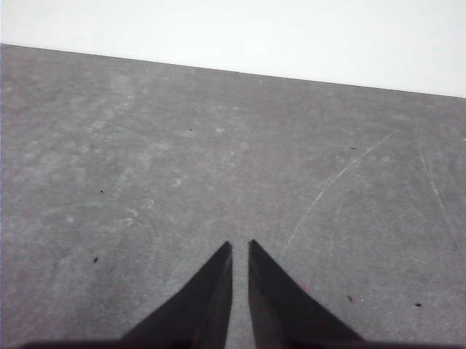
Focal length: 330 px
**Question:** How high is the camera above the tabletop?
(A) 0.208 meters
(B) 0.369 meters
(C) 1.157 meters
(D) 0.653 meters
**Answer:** A

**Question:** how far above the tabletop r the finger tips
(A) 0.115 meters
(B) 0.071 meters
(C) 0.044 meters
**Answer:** A

